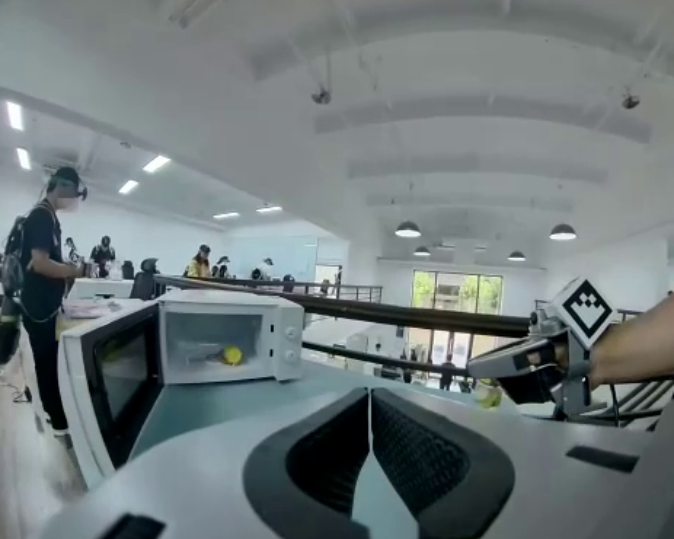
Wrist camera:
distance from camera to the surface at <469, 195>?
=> 4.35 m
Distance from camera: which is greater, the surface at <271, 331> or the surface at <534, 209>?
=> The surface at <534, 209>
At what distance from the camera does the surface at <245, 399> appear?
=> 0.53 m
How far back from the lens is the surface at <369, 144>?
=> 3.66 m
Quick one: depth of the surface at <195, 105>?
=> 1.77 m
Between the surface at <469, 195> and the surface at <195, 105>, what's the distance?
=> 5.09 m
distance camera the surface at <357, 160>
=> 4.16 m
